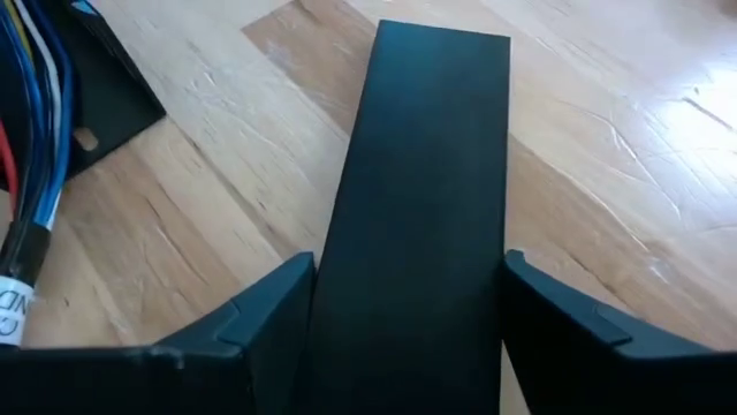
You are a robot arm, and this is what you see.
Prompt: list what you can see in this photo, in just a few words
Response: a long rectangular block, gripper fingers, a bundle of wires with a white label, a dark plate with a hole, a wooden surface

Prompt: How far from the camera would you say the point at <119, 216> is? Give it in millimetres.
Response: 99 mm.

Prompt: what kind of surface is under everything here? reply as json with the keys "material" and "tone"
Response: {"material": "wood", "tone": "light brown"}

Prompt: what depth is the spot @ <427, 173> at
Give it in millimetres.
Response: 107 mm.

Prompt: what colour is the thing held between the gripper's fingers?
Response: black

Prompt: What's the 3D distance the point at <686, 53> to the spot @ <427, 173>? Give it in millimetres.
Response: 112 mm.

